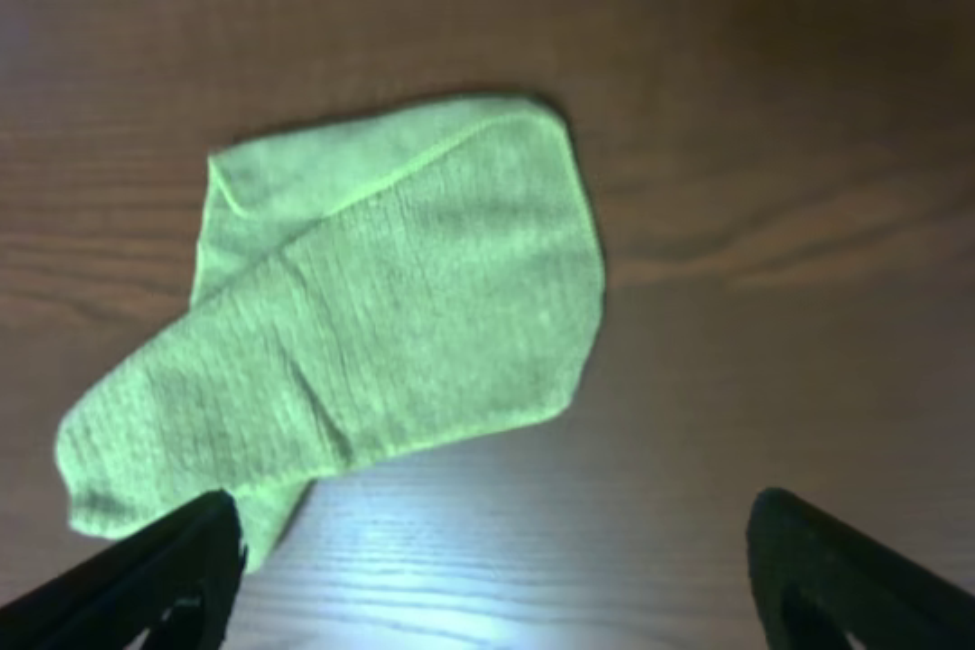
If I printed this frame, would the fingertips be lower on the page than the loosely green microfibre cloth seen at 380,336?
yes
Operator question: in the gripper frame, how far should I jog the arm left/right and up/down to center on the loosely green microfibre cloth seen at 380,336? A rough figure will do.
left by 0.05 m, down by 0.05 m
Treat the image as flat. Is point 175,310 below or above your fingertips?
above
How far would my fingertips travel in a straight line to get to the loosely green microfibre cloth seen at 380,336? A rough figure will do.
0.20 m
